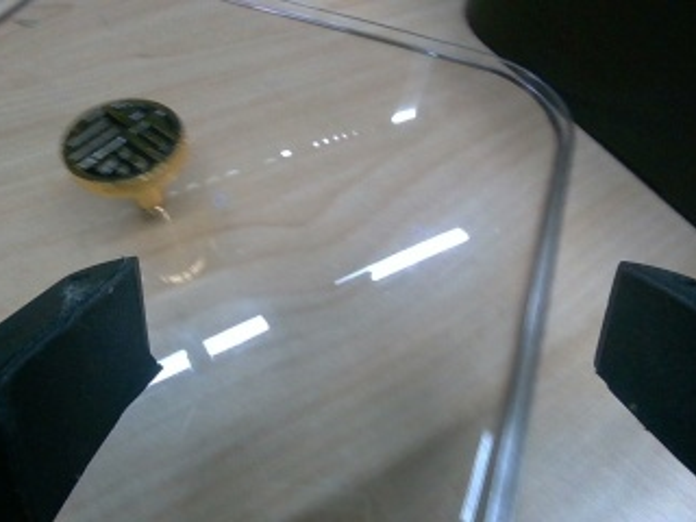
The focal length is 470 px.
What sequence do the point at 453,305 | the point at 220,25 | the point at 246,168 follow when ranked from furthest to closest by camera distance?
the point at 220,25, the point at 246,168, the point at 453,305

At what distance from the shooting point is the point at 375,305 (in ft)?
0.467

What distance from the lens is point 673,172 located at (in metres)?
0.165

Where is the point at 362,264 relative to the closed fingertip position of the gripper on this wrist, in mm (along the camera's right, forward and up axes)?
(-1, 36, 7)

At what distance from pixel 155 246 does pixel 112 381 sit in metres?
0.082

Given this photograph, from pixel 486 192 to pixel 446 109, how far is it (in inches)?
1.68

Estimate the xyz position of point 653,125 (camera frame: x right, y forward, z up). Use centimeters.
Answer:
(10.4, 16.4, 4.6)

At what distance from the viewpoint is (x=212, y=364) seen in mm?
129

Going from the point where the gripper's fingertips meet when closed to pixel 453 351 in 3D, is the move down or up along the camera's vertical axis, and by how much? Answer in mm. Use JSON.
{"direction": "down", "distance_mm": 18}

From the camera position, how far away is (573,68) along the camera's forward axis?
181mm

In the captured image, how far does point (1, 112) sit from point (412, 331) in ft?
0.569

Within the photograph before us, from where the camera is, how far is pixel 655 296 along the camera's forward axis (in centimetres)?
7.5

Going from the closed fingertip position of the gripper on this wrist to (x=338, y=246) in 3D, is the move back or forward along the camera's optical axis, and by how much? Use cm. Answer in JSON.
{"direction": "forward", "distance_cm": 3.8}

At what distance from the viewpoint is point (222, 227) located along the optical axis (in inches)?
6.02

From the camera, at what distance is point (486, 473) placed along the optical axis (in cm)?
12.0

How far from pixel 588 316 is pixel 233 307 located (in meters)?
0.107

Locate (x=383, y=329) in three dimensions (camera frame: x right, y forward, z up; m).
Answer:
(0.010, 0.138, -0.020)

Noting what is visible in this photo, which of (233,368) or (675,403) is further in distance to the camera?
(233,368)

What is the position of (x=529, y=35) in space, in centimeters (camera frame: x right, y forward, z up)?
(7.3, 19.2, 9.0)

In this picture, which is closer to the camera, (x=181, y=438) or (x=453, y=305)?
(x=181, y=438)

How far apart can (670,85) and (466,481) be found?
13.8 cm

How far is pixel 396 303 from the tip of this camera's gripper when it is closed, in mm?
31

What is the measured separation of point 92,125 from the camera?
0.418 ft

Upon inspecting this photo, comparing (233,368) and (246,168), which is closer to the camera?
(233,368)

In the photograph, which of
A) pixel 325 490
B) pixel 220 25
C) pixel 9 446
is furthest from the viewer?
pixel 220 25

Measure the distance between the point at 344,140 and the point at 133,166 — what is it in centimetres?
8.0

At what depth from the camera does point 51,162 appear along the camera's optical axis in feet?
0.533
